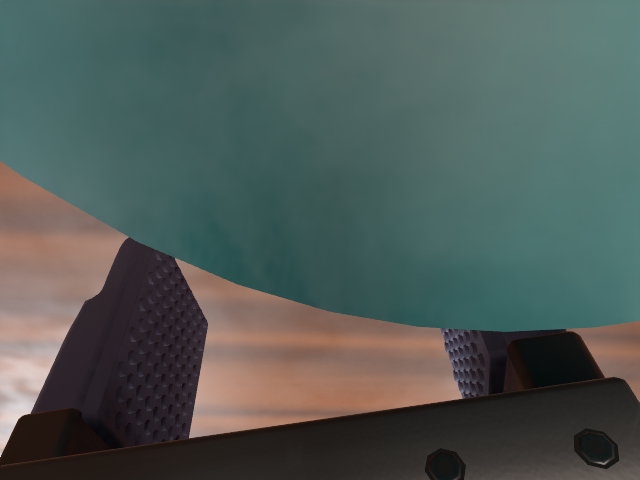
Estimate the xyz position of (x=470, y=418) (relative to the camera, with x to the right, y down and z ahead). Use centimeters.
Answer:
(2.0, 2.3, 6.2)

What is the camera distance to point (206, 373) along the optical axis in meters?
0.24

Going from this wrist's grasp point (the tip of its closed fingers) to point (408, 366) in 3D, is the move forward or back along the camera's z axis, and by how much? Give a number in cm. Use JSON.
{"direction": "forward", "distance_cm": 11.1}

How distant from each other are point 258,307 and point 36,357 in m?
0.11

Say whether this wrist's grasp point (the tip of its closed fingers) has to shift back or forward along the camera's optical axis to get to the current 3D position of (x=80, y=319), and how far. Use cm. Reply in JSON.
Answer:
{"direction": "back", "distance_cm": 3.1}

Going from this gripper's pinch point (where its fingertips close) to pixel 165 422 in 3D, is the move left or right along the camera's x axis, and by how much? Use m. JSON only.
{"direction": "left", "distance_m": 0.029}

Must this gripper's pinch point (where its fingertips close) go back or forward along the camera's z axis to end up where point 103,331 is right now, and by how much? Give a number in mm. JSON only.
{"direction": "back", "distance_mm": 35}

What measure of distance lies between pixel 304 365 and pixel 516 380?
0.17m

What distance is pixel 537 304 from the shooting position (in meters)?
0.05

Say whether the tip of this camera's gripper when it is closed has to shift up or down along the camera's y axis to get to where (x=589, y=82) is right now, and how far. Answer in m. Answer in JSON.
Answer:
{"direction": "up", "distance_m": 0.016}

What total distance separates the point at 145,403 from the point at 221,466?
43mm

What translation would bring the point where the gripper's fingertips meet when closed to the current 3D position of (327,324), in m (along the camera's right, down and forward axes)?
(0.008, 0.033, 0.087)

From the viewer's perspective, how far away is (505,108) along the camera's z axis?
3.3 cm

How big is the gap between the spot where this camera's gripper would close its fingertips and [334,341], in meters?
0.10

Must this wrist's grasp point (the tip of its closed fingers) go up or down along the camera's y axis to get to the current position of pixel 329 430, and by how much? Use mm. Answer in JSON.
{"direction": "down", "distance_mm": 20}

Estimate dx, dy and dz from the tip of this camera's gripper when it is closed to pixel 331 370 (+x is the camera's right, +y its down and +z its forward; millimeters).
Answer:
(10, 61, 110)

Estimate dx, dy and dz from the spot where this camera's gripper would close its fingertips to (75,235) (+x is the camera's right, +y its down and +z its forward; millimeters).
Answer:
(-87, -7, 47)

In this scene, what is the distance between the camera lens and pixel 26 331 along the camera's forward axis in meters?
0.21

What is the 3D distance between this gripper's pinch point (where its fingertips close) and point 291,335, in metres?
0.10

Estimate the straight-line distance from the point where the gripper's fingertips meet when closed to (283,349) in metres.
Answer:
0.11
